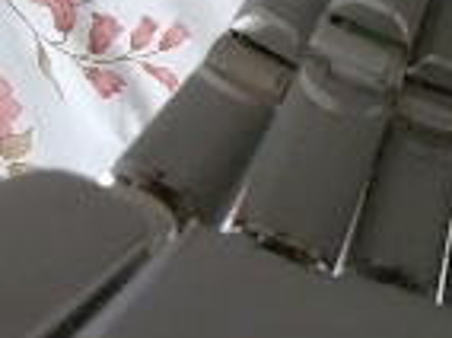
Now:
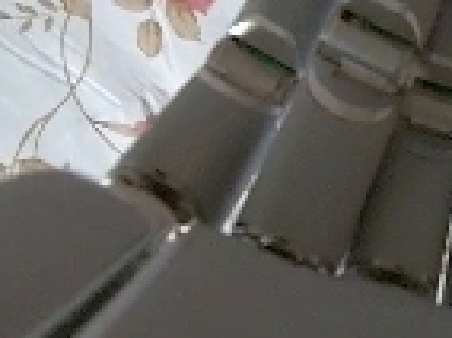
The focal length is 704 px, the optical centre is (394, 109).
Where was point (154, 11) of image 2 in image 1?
out of view
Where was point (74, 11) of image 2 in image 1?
out of view
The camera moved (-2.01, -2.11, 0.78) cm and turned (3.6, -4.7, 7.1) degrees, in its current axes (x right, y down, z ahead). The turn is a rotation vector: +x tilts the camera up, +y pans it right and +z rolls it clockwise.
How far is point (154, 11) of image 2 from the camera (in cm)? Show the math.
In image 1: out of view, so can't triangulate
Depth ≈ 38.8 cm
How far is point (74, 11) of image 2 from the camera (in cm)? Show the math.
In image 1: out of view, so can't triangulate
Depth ≈ 38.1 cm
